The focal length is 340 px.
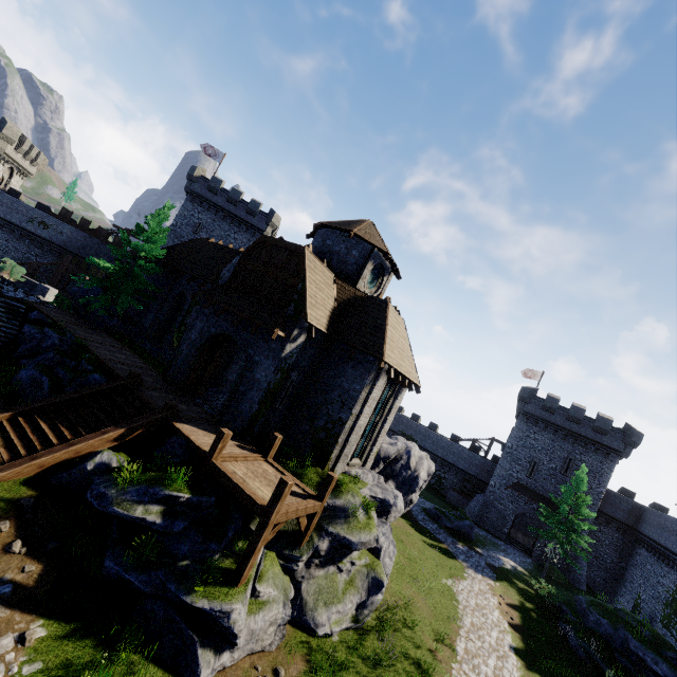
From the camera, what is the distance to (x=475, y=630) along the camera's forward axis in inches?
670

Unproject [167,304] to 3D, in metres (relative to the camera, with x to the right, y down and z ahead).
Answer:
(-12.28, -2.47, 24.33)

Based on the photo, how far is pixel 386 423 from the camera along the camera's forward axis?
1956 cm

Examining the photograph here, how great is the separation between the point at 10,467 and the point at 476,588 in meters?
25.5

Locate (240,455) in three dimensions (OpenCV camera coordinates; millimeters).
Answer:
(-3690, 4408, 12766)

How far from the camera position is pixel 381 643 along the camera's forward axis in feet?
42.3

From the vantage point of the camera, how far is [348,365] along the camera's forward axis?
1653 centimetres

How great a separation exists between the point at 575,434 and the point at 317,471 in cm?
3577

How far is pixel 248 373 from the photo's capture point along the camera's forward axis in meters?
15.2

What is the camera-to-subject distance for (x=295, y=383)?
16.6 m

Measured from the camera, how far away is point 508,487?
3862 centimetres

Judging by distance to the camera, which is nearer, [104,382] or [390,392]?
[104,382]

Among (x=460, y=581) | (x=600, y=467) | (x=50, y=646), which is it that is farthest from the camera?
(x=600, y=467)

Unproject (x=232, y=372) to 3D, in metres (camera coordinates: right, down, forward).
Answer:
(-6.33, 2.05, 20.16)

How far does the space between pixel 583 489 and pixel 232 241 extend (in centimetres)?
4496

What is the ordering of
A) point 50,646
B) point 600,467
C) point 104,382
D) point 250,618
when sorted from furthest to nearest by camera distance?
point 600,467 → point 104,382 → point 250,618 → point 50,646

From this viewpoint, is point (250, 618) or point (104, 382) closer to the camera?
point (250, 618)

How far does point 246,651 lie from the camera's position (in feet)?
31.6

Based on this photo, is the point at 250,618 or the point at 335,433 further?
the point at 335,433

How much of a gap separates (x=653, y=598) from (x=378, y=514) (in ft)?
96.0

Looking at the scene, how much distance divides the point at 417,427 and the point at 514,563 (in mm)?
19884

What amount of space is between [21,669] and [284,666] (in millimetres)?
6491

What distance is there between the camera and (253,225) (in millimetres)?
42406
